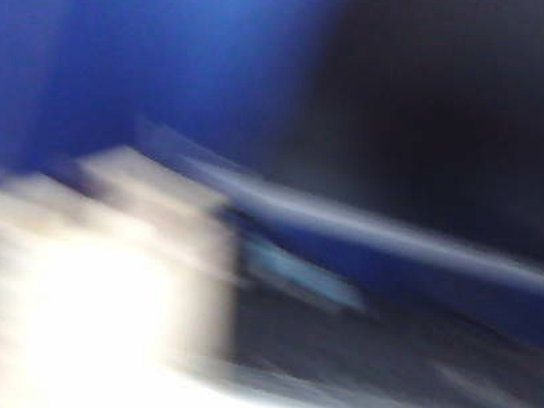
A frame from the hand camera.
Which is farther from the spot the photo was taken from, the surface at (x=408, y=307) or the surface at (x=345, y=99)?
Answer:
The surface at (x=408, y=307)
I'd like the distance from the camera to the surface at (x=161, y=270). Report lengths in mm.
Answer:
396mm
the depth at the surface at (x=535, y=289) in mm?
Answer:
664mm
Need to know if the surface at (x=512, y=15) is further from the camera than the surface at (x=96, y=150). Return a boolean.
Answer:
False
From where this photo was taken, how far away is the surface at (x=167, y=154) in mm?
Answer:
628mm
